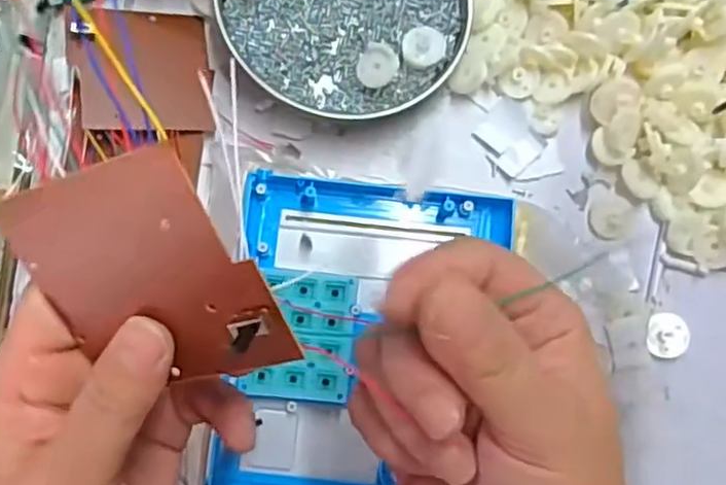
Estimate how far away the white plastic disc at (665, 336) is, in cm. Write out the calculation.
Edges: (668, 311), (668, 361)
Real size ≈ 2.6 cm
Size in pixels = 361 − 311 = 50 px
Focal length ≈ 700 px
Distance from the camera = focal length × real size ÷ size in pixels = 700 × 2.6 ÷ 50 = 36.4 cm
